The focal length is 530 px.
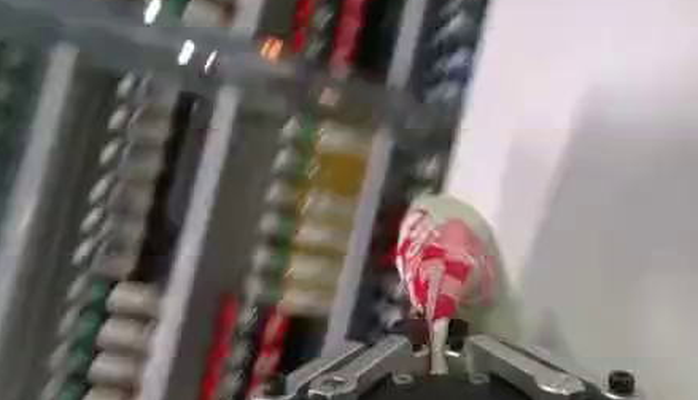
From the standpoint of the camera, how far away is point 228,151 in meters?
1.42

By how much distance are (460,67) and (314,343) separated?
2.404 feet

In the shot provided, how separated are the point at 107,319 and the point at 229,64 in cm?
60.0

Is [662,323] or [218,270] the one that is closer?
[662,323]

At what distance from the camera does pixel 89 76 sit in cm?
129.3

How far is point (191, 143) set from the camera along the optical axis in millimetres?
1198

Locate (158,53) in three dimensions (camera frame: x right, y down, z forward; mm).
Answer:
(-374, -291, 1076)

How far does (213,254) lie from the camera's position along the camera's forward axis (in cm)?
142.6

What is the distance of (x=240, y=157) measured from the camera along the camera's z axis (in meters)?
1.44

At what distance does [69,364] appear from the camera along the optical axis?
1.15 metres

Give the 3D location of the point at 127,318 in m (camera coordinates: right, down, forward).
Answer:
(-0.469, 0.254, 1.170)

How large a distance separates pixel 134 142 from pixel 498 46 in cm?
90.4

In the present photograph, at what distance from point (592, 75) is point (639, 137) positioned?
2.89 inches

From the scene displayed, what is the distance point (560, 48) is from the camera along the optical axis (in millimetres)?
374

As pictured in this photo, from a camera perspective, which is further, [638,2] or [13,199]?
[13,199]

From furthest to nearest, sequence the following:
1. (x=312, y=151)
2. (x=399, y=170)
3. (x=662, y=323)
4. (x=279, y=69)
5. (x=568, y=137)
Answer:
(x=399, y=170)
(x=312, y=151)
(x=279, y=69)
(x=568, y=137)
(x=662, y=323)

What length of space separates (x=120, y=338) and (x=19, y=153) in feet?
1.48

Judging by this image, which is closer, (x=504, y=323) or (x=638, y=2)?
(x=638, y=2)

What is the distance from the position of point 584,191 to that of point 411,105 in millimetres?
847

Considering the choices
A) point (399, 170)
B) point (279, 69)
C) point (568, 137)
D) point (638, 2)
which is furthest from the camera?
point (399, 170)

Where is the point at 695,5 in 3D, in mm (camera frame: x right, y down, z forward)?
(178, -100, 251)

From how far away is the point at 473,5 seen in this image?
123.1 centimetres

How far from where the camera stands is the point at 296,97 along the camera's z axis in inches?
44.33
